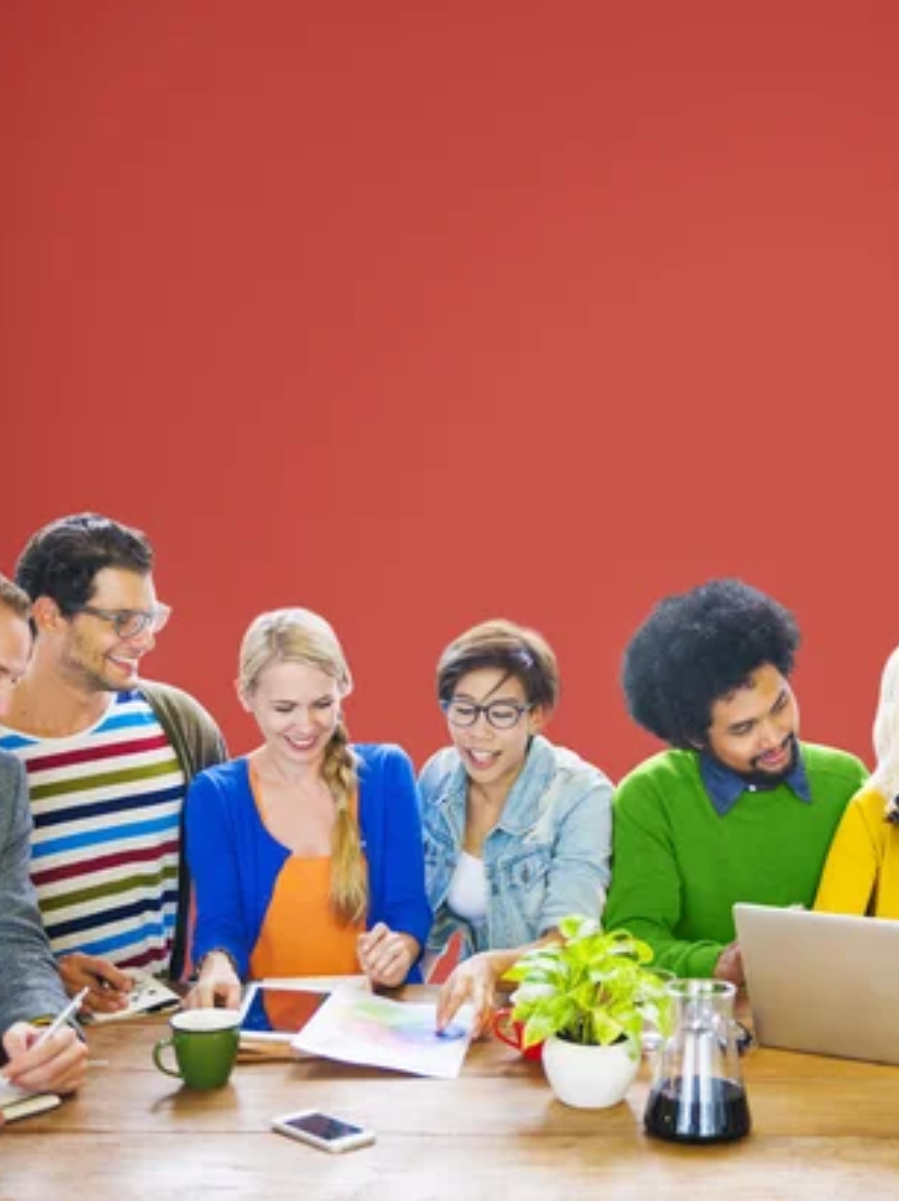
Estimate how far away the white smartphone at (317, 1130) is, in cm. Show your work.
Opposite edges: (281, 1116), (366, 1147)
True size parallel to the image plane ~ 11.4 cm
Apparent size = sqrt((366 - 281)**2 + (1147 - 1116)**2) = 90 px
Focal length ~ 1630 px
Distance from the camera = focal length * true size / apparent size = 1630 * 11.4 / 90 = 206.5 cm
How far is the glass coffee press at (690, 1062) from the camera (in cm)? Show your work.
Opposite edges: (696, 980), (696, 1145)
True size parallel to the image plane ~ 20.9 cm
Apparent size = 1145 - 980 = 165 px
Distance from the camera = focal length * true size / apparent size = 1630 * 20.9 / 165 = 206.5 cm
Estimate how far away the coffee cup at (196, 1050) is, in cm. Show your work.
Opposite edges: (152, 1050), (238, 1050)
True size parallel to the image plane ~ 11.7 cm
Apparent size = 238 - 152 = 86 px
Distance from the camera = focal length * true size / apparent size = 1630 * 11.7 / 86 = 221.8 cm
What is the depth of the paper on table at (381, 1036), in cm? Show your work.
Opposite edges: (312, 1015), (469, 1048)
True size parallel to the image plane ~ 23.9 cm
Apparent size = sqrt((469 - 312)**2 + (1048 - 1015)**2) = 160 px
Distance from the camera = focal length * true size / apparent size = 1630 * 23.9 / 160 = 243.5 cm
